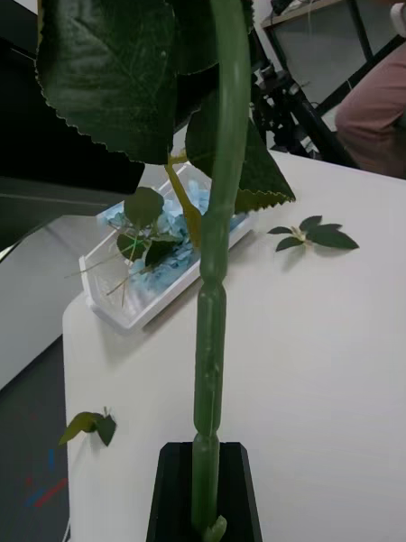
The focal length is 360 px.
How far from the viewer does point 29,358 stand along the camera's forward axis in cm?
261.9

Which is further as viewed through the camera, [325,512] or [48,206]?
[325,512]

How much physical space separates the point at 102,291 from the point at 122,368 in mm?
176

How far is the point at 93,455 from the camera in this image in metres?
0.567

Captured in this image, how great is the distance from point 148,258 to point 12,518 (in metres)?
1.826

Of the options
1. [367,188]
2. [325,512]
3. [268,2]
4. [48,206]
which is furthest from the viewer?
[268,2]

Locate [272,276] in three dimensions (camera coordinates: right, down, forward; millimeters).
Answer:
(117, 9, 600)

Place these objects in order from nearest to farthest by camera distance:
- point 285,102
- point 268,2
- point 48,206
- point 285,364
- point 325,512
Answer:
point 48,206 < point 325,512 < point 285,364 < point 285,102 < point 268,2

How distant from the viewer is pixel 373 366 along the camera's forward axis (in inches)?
15.78

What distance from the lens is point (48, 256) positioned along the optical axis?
230.6 cm

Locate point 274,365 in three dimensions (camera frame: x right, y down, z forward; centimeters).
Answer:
(9.7, 12.9, 48.0)

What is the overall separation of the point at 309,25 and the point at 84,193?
98.11 inches

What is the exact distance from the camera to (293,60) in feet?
7.672

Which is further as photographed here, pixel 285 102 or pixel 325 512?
pixel 285 102

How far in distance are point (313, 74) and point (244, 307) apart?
2299 millimetres

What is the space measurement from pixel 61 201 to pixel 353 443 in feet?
1.224

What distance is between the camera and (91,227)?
7.605 feet

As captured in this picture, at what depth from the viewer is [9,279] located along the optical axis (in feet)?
7.449

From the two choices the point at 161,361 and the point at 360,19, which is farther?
the point at 360,19

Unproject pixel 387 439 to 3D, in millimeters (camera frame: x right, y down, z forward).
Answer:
(182, 166, 346)

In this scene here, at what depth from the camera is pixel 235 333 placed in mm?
562

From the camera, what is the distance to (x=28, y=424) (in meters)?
2.190

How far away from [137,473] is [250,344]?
0.803 feet
